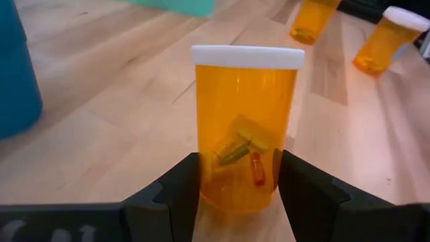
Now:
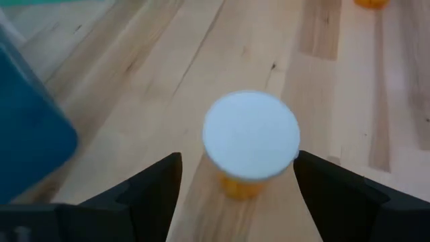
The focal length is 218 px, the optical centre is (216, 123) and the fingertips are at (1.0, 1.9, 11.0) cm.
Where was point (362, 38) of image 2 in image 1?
[367, 94]
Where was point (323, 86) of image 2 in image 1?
[338, 125]
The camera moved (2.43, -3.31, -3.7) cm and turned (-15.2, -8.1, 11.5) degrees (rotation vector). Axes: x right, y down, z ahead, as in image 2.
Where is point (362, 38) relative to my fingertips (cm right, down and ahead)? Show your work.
Match in image 1: (367, 94)
Lens distortion: small
Corrected for the turn = (367, 94) rotated by (15.2, 8.1, -11.5) degrees = (420, -18)
Disparity in x = 420 − 362 = 58 px
Pixels from centre = 420 − 216 = 204 px
Depth = (focal length × move right − pixels from centre × move ahead) / disparity = (218 × 2.43 − 204 × (-3.7)) / 58 = (529.74 − (-754.8)) / 58 = 1284.54 / 58 = 22.1 cm
Right of the camera = (x − centre x) × depth / focal length = (362 − 216) × 22.1 / 218 = 14.8 cm
Down from the camera = (y − centre y) × depth / focal length = (38 − 123) × 22.1 / 218 = -8.6 cm
From the fingertips = (right, down, depth) − fingertips = (14.8, -8.6, 22.1) − (1.0, 1.9, 11.0) = (13.8, -10.5, 11.1) cm
Between the fingers? no
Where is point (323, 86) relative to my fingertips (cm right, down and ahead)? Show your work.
Match in image 1: (338, 125)
Lens distortion: small
Corrected for the turn = (338, 125) rotated by (15.2, 8.1, -11.5) degrees = (381, 31)
Disparity in x = 381 − 323 = 58 px
Pixels from centre = 381 − 216 = 165 px
Depth = (focal length × move right − pixels from centre × move ahead) / disparity = (218 × 2.43 − 165 × (-3.7)) / 58 = (529.74 − (-610.5)) / 58 = 1140.24 / 58 = 19.7 cm
Right of the camera = (x − centre x) × depth / focal length = (323 − 216) × 19.7 / 218 = 9.7 cm
Down from the camera = (y − centre y) × depth / focal length = (86 − 123) × 19.7 / 218 = -3.3 cm
From the fingertips = (right, down, depth) − fingertips = (9.7, -3.3, 19.7) − (1.0, 1.9, 11.0) = (8.7, -5.2, 8.7) cm
Between the fingers? no
